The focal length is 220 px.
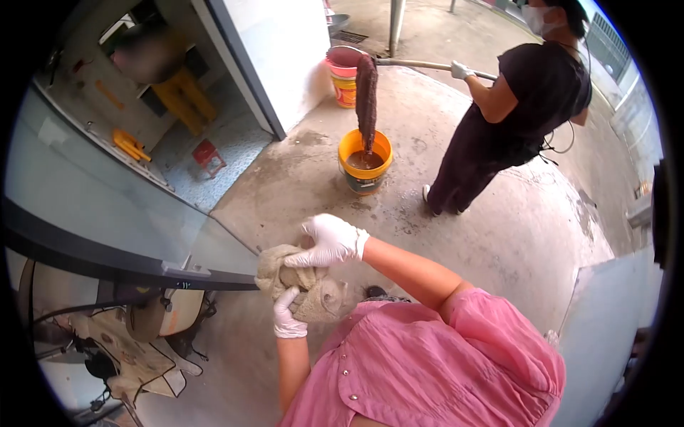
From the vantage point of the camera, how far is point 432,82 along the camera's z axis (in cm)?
184.8

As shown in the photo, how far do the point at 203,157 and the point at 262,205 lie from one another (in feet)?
2.227

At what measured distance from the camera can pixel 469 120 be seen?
2.196ft

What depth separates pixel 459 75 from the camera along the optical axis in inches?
24.18

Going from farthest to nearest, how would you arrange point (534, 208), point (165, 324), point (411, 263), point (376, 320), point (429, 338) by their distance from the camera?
point (534, 208) > point (165, 324) > point (376, 320) > point (411, 263) > point (429, 338)

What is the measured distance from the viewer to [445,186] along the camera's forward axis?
1153 millimetres

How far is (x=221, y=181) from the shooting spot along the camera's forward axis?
1.622 meters

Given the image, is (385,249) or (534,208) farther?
(534,208)

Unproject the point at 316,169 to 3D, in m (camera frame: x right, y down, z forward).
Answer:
(-0.145, -0.325, 1.578)

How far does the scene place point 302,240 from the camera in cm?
41.0

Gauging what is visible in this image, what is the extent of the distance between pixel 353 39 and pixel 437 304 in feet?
10.468

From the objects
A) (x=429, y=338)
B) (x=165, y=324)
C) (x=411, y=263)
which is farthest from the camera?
(x=165, y=324)

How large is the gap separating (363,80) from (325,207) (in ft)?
2.969

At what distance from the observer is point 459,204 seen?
130.2 cm

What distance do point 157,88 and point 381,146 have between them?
187.9 centimetres

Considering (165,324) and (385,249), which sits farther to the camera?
(165,324)

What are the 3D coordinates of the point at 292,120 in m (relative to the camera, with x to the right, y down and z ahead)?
(-0.363, -0.775, 1.666)

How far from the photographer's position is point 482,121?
1.926 ft

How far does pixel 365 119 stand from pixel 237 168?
3.954 feet

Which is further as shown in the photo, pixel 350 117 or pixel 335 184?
pixel 350 117

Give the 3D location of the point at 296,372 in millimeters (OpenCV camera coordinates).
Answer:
(-76, 301, 333)

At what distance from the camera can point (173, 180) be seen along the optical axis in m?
1.685

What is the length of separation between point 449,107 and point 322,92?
127.5cm
